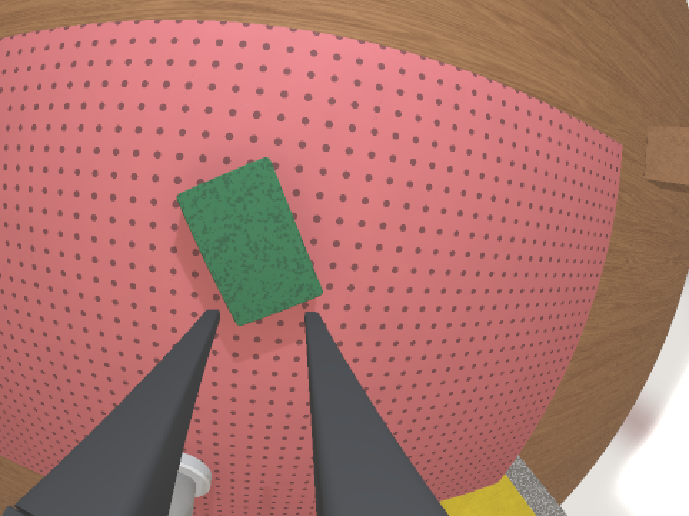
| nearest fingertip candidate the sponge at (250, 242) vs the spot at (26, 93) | sponge at (250, 242) |
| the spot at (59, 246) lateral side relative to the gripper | left |
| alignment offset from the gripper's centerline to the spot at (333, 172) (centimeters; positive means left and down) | (-5, -5) |
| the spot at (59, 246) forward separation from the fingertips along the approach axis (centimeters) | 10 |
